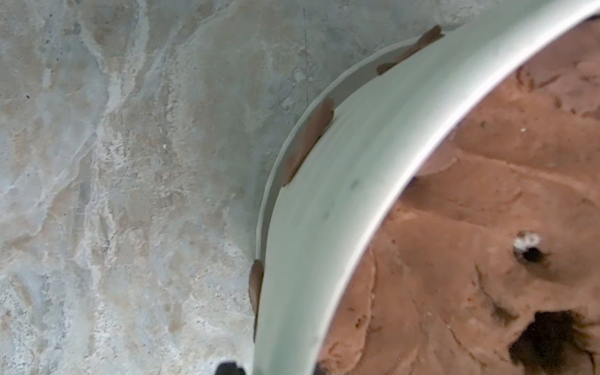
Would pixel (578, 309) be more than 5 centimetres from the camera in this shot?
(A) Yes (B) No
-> (A)
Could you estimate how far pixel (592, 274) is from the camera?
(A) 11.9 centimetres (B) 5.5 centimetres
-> (A)
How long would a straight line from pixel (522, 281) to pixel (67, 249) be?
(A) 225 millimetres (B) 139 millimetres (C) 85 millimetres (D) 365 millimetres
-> (A)
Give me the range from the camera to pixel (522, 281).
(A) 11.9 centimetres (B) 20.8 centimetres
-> (A)
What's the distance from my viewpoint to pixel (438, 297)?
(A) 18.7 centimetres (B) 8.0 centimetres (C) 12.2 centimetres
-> (C)
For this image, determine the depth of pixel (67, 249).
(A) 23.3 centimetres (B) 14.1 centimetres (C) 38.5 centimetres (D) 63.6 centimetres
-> (A)
